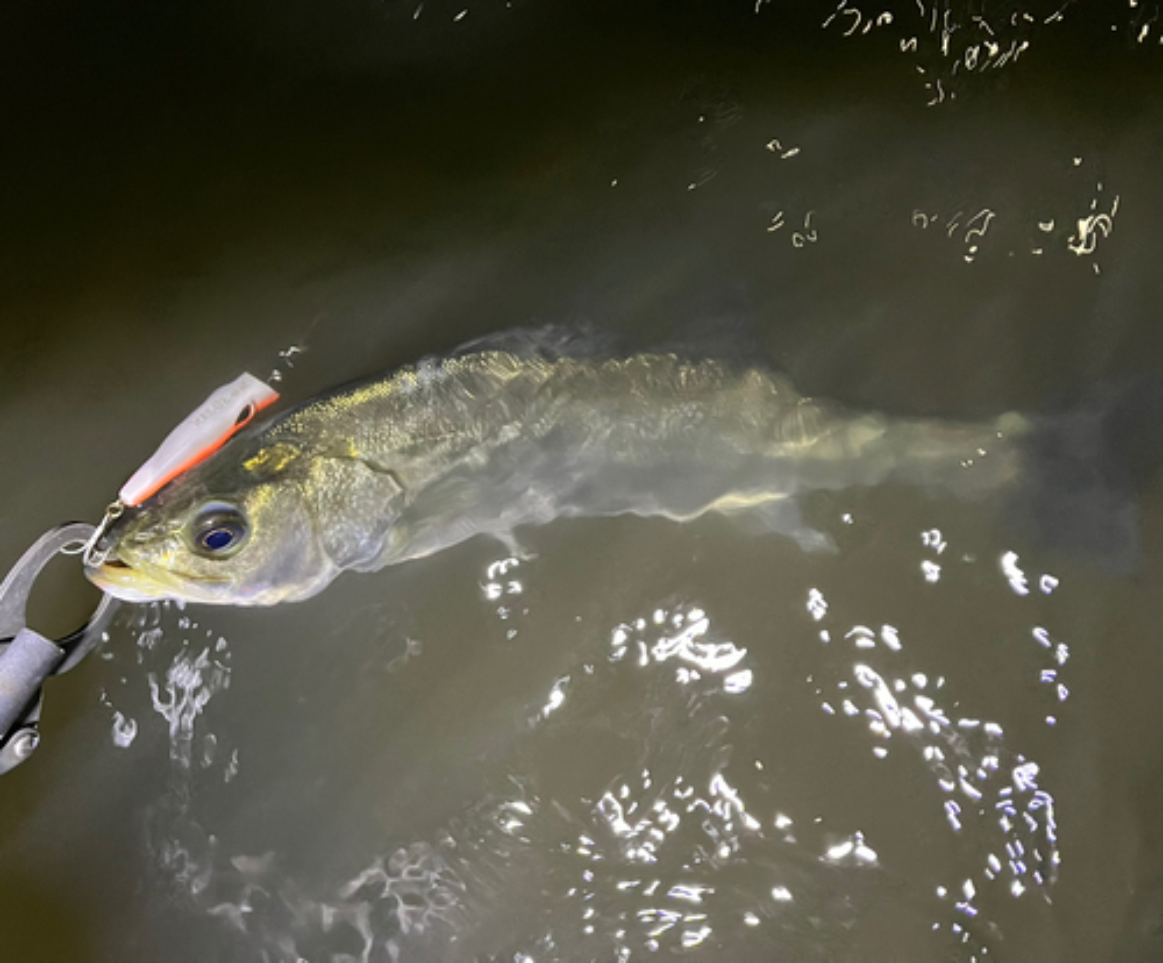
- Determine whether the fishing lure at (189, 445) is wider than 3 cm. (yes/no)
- no
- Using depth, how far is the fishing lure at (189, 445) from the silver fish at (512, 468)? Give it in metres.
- The distance is about 0.142 m.
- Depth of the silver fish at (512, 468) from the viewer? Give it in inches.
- The camera is 22.0 in from the silver fish at (512, 468).
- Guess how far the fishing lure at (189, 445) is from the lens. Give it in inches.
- Roughly 20.1 in from the viewpoint.
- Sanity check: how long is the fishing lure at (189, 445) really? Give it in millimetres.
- Maybe 103 mm.
